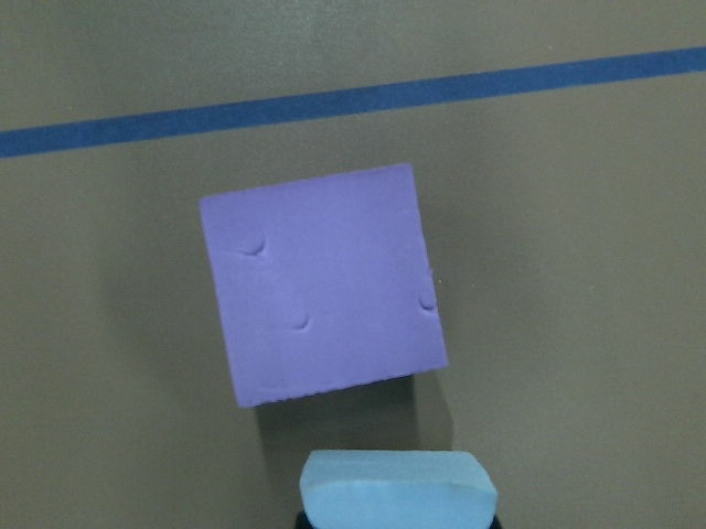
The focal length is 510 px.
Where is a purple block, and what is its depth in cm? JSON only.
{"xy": [322, 272], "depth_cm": 14.4}
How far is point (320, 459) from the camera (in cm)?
16.0
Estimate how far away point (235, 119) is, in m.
0.202
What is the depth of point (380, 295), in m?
0.145
